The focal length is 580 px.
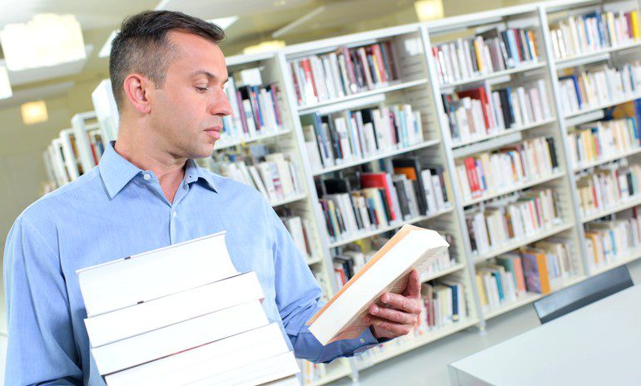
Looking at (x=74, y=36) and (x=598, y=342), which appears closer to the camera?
(x=598, y=342)

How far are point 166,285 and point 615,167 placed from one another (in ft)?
16.1

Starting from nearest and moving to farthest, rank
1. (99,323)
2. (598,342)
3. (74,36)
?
(99,323), (598,342), (74,36)

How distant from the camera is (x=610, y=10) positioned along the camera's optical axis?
16.4ft

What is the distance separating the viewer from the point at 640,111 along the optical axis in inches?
191

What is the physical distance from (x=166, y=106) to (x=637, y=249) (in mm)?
4846

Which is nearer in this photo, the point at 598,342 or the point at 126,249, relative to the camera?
the point at 126,249

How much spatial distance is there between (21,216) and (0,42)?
3811 mm

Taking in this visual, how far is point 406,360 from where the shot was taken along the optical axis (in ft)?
12.9

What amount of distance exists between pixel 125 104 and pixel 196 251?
1.55 ft

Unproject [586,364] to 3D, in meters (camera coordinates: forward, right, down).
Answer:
(1.56, 0.72, 0.47)

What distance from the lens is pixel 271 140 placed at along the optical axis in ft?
12.5

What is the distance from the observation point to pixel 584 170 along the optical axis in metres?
4.91

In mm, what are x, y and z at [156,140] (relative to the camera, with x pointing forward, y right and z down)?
(1242, -353, -114)

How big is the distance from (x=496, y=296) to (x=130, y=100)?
3624 mm

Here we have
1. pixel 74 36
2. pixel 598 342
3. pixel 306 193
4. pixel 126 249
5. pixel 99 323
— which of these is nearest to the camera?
pixel 99 323

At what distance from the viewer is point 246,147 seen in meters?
3.78

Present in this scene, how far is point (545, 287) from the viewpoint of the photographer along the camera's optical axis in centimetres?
434

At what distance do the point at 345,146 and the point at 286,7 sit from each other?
1.88 m

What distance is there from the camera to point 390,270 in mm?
1049

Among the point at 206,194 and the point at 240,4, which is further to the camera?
the point at 240,4

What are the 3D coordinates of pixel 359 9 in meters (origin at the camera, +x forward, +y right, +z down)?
(5.25, 0.35, -1.68)

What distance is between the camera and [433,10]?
545 cm
